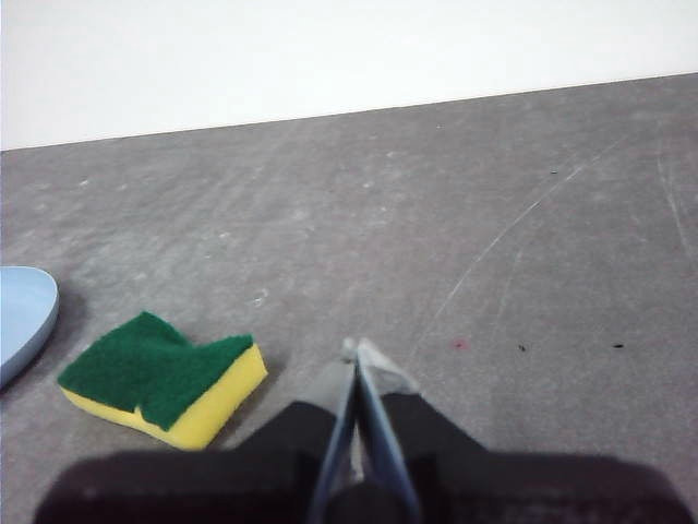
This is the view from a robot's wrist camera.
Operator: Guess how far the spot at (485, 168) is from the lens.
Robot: around 52.4 cm
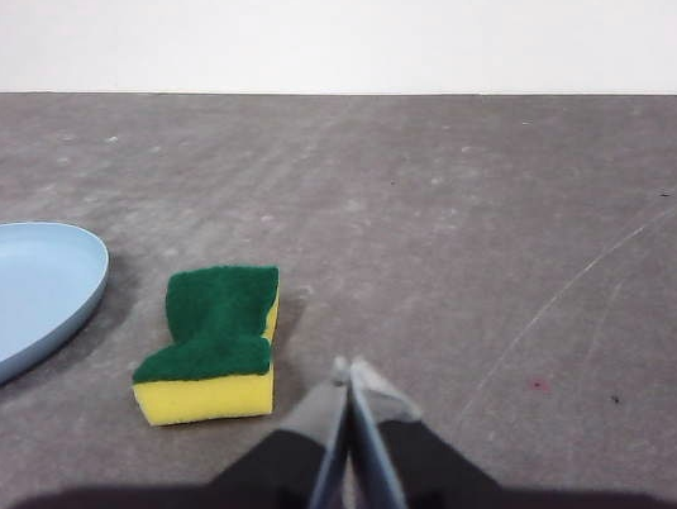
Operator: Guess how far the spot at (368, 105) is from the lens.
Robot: around 75.7 cm
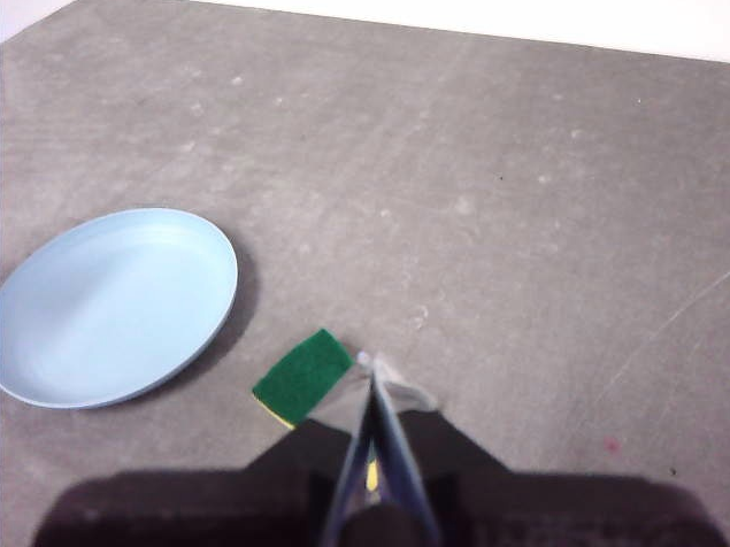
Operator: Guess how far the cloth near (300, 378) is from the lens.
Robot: around 35.1 cm
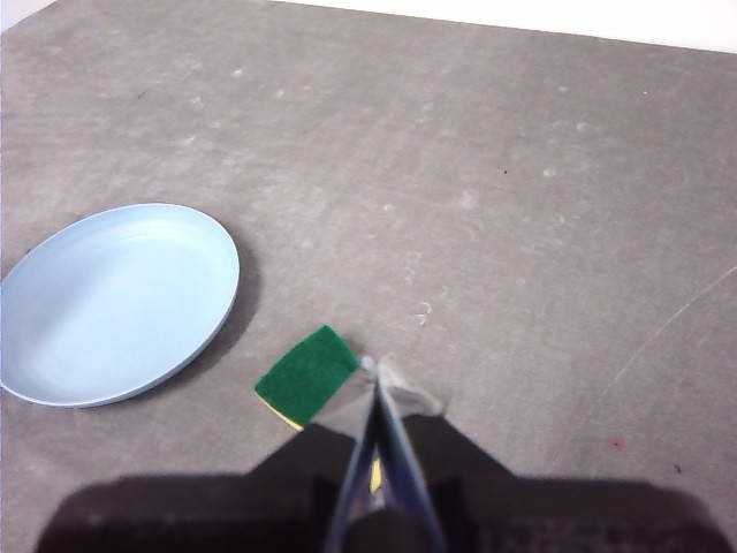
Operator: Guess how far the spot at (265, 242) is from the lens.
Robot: around 48.1 cm
